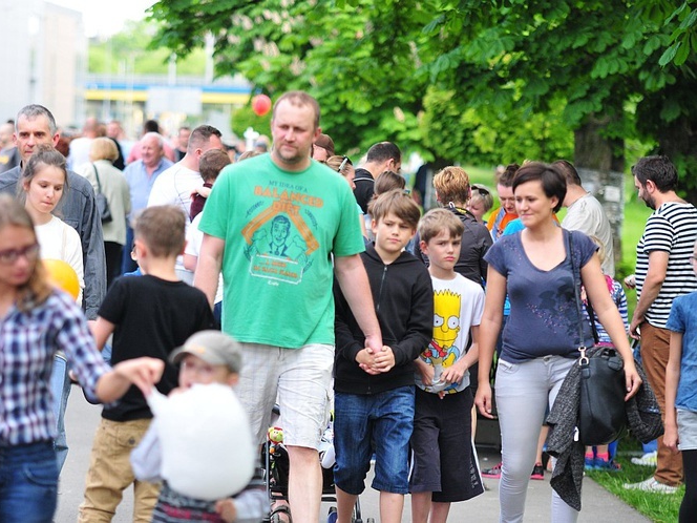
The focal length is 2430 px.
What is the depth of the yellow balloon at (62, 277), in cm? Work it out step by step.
Endpoints: (43, 260), (81, 288)
Actual size ≈ 20.2 cm
Apparent size = √((81 − 43)² + (288 − 260)²) = 47 px
Depth = focal length × actual size ÷ apparent size = 2430 × 20.2 ÷ 47 = 1044.4 cm
